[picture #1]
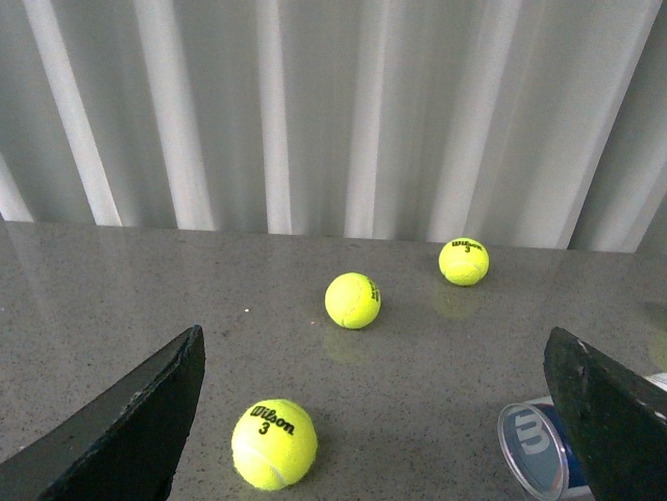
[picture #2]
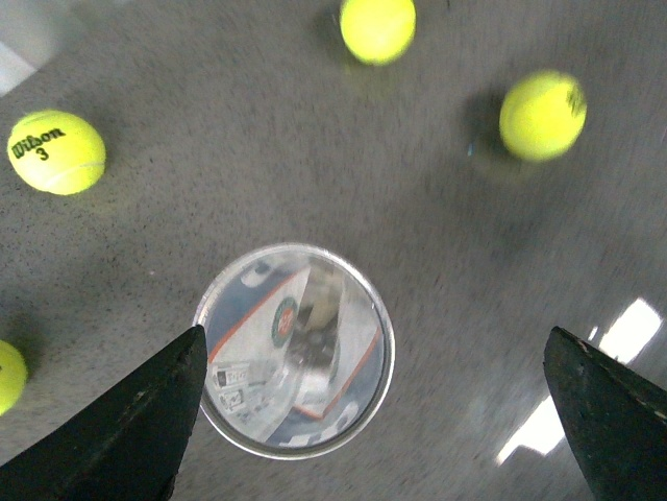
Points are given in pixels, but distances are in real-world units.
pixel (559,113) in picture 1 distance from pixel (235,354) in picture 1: 56.0 cm
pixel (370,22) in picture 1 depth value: 53.5 cm
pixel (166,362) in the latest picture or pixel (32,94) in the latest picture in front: Pixel (166,362) in the latest picture
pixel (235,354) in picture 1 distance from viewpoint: 46.3 cm
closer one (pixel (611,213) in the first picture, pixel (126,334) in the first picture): Pixel (126,334) in the first picture
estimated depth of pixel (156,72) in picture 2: 40.0 cm
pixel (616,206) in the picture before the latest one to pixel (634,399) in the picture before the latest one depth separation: 60.0 cm
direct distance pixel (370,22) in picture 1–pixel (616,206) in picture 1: 49.0 cm
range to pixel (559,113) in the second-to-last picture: 60.2 cm
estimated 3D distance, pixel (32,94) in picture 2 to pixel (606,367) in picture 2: 48.8 cm
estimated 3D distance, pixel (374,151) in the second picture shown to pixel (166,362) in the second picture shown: 33.6 cm
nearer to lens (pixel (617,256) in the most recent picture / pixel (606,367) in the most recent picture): Pixel (606,367) in the most recent picture
